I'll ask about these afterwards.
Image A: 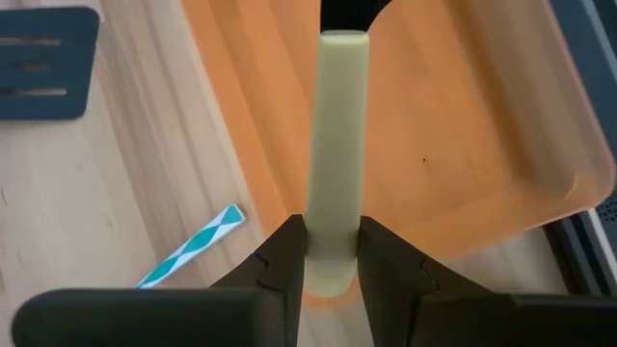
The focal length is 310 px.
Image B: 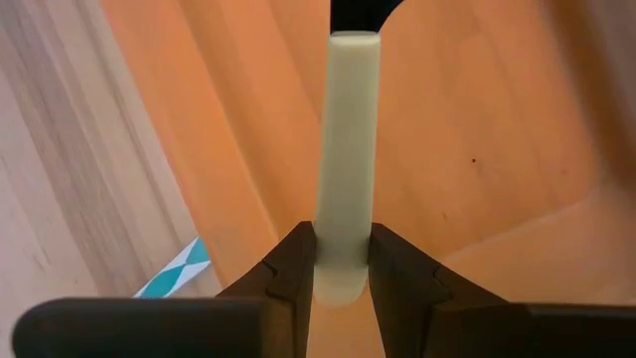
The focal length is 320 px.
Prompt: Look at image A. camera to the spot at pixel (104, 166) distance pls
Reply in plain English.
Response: From where the picture was taken, the spot at pixel (104, 166) is about 228 mm away.

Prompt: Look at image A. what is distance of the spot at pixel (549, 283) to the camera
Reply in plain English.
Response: Along the camera's viewing axis, the spot at pixel (549, 283) is 221 mm out.

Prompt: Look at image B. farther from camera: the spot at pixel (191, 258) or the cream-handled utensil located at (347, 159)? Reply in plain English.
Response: Comparing the spot at pixel (191, 258) with the cream-handled utensil located at (347, 159), the object at greater depth is the spot at pixel (191, 258).

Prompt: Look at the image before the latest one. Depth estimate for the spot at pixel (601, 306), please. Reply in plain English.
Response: The depth at the spot at pixel (601, 306) is 34 mm.

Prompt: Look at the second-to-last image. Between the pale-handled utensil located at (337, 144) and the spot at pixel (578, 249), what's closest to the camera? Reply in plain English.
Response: Of the pale-handled utensil located at (337, 144) and the spot at pixel (578, 249), the lower depth value goes to the pale-handled utensil located at (337, 144).

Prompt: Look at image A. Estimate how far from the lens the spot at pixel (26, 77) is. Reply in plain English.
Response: The spot at pixel (26, 77) appears at a camera distance of 223 mm.

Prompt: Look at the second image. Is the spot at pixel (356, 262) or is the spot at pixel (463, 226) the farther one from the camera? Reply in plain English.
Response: Of the spot at pixel (356, 262) and the spot at pixel (463, 226), the one farther from the camera is the spot at pixel (463, 226).

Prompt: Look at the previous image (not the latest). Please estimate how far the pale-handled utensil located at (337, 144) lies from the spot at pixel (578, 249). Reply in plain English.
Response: Going straight from the pale-handled utensil located at (337, 144) to the spot at pixel (578, 249) covers 226 mm.

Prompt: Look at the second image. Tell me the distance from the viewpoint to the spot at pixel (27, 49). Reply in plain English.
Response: The camera sees the spot at pixel (27, 49) at a depth of 163 mm.

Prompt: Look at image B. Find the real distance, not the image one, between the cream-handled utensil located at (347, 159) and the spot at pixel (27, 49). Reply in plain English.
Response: The distance separating the cream-handled utensil located at (347, 159) and the spot at pixel (27, 49) is roughly 183 mm.

